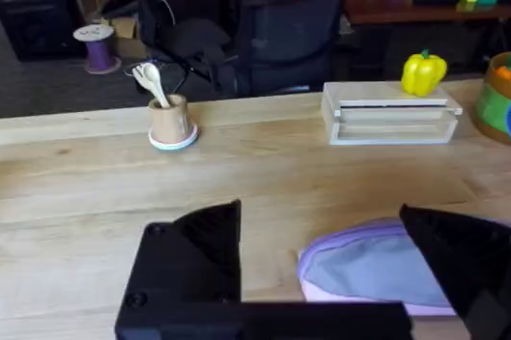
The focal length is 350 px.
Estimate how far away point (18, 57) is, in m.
2.624
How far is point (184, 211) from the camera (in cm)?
44.2
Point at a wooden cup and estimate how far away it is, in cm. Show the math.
Location: (172, 125)
Opposite edges: (168, 95), (173, 143)
Apparent size = sqrt((173 - 168)^2 + (143 - 95)^2) = 48 px
Actual size: about 7.3 cm
Depth = focal length * actual size / apparent size = 350 * 7.3 / 48 = 53.2 cm
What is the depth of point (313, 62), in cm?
124.6
